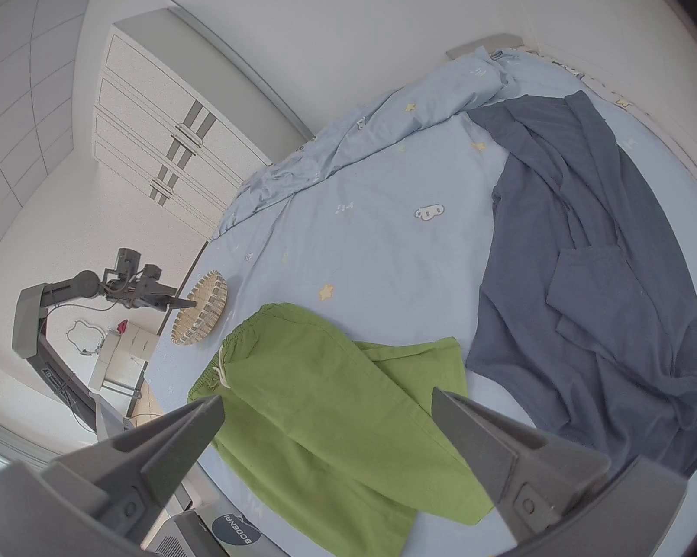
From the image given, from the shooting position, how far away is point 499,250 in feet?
0.863

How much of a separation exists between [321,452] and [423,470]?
119mm

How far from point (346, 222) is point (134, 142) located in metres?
2.086

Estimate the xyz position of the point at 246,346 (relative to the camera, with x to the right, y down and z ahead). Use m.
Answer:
(-0.203, 0.137, 0.411)

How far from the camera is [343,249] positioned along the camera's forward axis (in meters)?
0.456

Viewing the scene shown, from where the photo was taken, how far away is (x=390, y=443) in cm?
21.2

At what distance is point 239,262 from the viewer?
0.760 m

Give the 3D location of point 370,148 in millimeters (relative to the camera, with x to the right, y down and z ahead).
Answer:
(73, -389, 624)

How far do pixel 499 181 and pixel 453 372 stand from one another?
11.94 inches

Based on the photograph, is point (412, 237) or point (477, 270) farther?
point (412, 237)

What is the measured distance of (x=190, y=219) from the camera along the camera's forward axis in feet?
6.594

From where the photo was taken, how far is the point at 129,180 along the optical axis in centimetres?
153.2

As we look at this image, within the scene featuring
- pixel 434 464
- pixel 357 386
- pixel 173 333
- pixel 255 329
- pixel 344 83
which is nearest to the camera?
pixel 434 464

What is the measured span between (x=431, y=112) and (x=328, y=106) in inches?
49.15

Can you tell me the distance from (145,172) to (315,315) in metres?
2.358

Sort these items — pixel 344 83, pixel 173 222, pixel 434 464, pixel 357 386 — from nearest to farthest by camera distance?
pixel 434 464
pixel 357 386
pixel 344 83
pixel 173 222

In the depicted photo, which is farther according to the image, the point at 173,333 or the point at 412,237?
the point at 173,333

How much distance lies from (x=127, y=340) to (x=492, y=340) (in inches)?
142.69

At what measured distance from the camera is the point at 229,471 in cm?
29.2

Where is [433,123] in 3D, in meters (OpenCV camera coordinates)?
(0.239, -0.420, 0.527)

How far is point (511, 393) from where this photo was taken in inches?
6.89

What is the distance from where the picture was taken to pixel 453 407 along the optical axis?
3.02 inches
